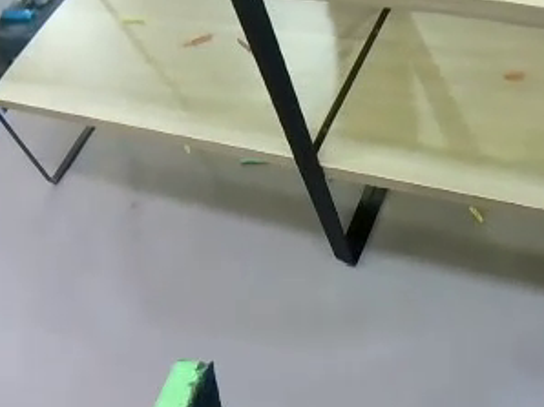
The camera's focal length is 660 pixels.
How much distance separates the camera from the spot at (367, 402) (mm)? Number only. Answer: 558
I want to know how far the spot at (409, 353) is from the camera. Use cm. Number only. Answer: 57.1
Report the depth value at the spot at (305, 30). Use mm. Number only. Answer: 611
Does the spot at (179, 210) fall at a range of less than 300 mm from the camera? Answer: No
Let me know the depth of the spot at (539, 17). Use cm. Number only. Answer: 30.2
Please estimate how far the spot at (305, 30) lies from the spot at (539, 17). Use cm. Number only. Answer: 33.3
